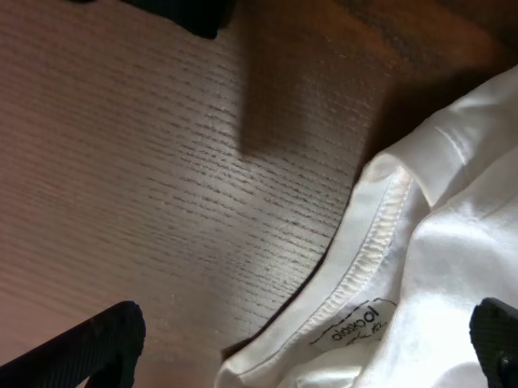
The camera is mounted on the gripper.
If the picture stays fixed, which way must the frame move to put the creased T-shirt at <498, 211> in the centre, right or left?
right
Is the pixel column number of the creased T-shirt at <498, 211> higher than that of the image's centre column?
yes
